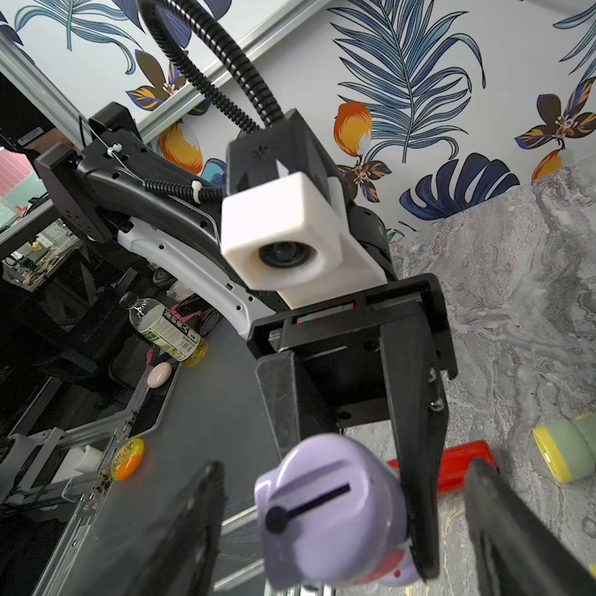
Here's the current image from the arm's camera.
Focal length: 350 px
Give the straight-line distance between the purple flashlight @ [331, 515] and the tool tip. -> 10 millimeters
